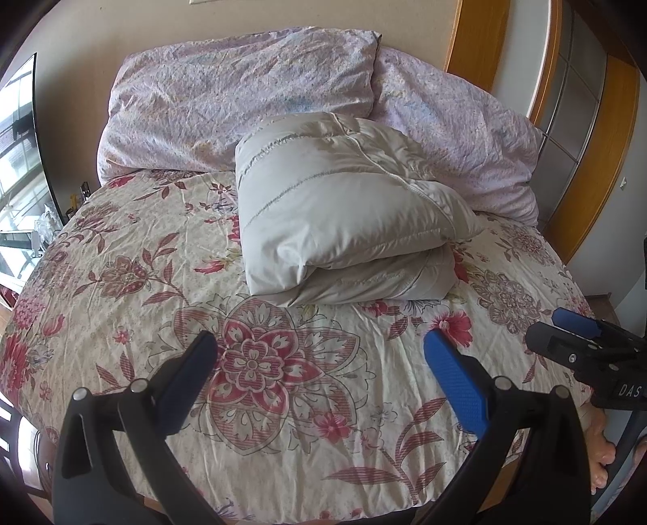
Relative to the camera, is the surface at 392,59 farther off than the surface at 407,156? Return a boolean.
True
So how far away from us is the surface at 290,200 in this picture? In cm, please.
22
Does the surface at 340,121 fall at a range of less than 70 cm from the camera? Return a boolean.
True
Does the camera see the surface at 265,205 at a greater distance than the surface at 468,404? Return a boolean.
True
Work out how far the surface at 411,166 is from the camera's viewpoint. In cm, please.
32
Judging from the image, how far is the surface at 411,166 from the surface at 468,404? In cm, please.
32
